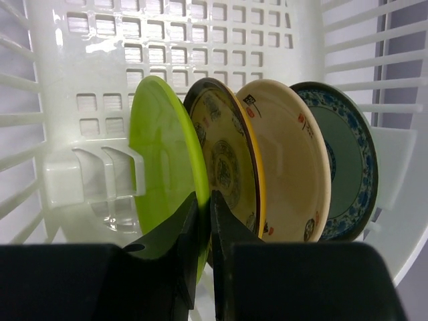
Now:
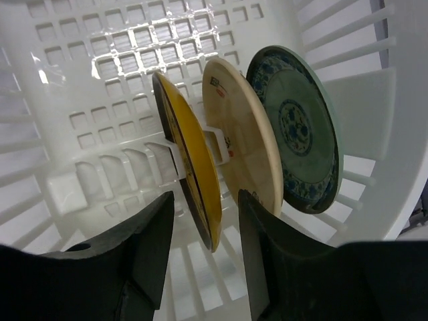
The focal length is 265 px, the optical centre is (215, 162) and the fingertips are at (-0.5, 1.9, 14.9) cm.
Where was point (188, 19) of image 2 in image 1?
[226, 29]
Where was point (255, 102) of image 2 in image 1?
[318, 130]
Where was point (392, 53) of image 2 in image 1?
[417, 118]
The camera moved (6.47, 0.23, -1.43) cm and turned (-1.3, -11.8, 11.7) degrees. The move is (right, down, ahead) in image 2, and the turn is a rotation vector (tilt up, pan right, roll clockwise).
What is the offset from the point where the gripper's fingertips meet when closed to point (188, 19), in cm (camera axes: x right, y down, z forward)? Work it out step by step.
In image 1: (226, 29)
Lens distortion: small
Corrected for the turn = (226, 29) rotated by (1.3, 11.8, -11.7) degrees = (253, 14)
Parallax in x = 253 - 188 = 65 px
Pixels from centre = 253 - 215 = 38 px
Depth = (focal length * move right - pixels from centre * move ahead) / parallax = (265 * 6.47 - 38 * (-1.43)) / 65 = (1714.55 - (-54.34)) / 65 = 1768.89 / 65 = 27.2 cm
Right of the camera = (x - centre x) * depth / focal length = (188 - 215) * 27.2 / 265 = -2.8 cm
Down from the camera = (y - centre y) * depth / focal length = (19 - 162) * 27.2 / 265 = -14.7 cm
From the fingertips = (right, down, depth) - fingertips = (-2.8, -14.7, 27.2) - (-0.5, 1.9, 14.9) = (-2.3, -16.6, 12.3) cm
If I closed now, would that point be between the fingertips? no
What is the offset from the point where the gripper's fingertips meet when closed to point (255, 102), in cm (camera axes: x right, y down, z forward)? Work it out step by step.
In image 1: (318, 130)
Lens distortion: small
Corrected for the turn = (318, 130) rotated by (1.3, 11.8, -11.7) degrees = (377, 92)
Parallax in x = 377 - 255 = 122 px
Pixels from centre = 377 - 215 = 162 px
Depth = (focal length * move right - pixels from centre * move ahead) / parallax = (265 * 6.47 - 162 * (-1.43)) / 122 = (1714.55 - (-231.66)) / 122 = 1946.21 / 122 = 16.0 cm
Right of the camera = (x - centre x) * depth / focal length = (255 - 215) * 16.0 / 265 = 2.4 cm
Down from the camera = (y - centre y) * depth / focal length = (102 - 162) * 16.0 / 265 = -3.6 cm
From the fingertips = (right, down, depth) - fingertips = (2.4, -3.6, 16.0) - (-0.5, 1.9, 14.9) = (2.9, -5.5, 1.1) cm
If I closed now, would that point be between the fingertips? no
